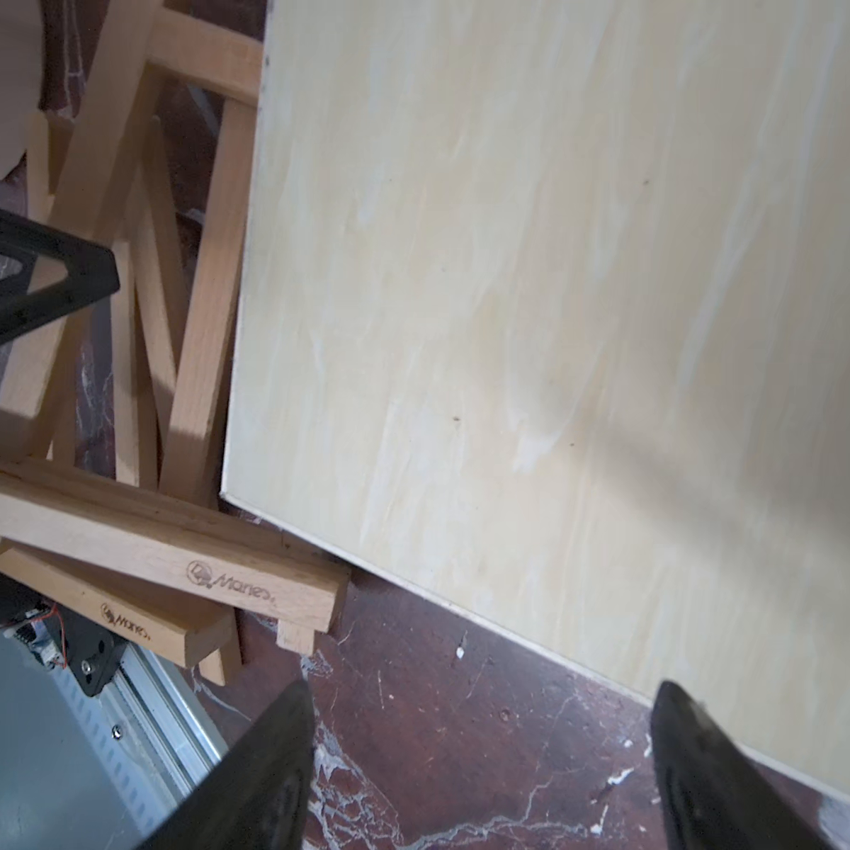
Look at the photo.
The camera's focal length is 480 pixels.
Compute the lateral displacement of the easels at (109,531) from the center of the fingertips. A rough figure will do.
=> Estimate: 15 cm to the left.
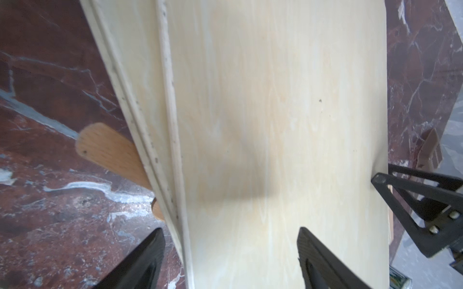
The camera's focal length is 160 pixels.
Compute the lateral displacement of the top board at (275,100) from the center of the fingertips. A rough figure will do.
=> Estimate: 3 cm to the right.
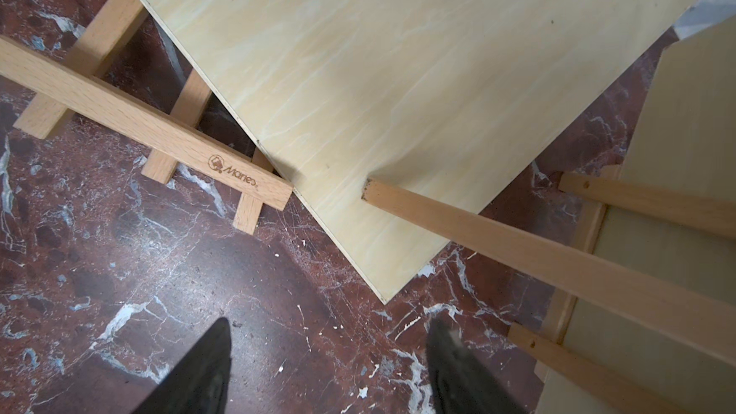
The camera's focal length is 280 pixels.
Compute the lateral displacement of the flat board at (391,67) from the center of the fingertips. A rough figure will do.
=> Estimate: 5 cm to the right.
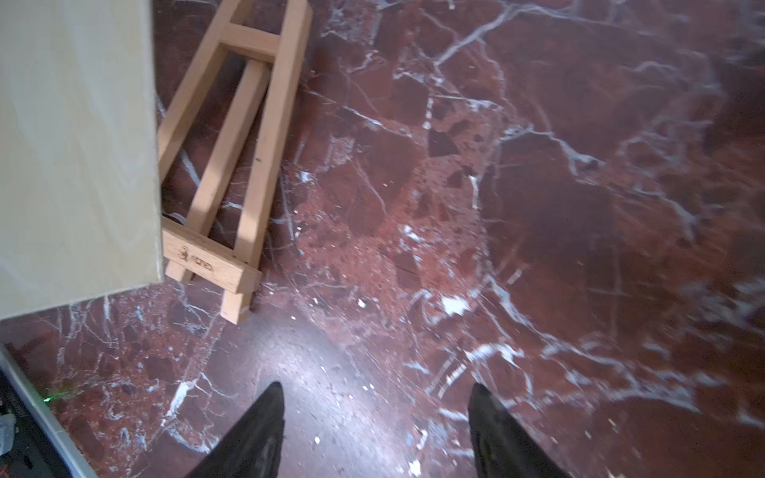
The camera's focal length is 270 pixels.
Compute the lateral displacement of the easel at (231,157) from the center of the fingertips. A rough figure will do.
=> Estimate: 14 cm to the left.
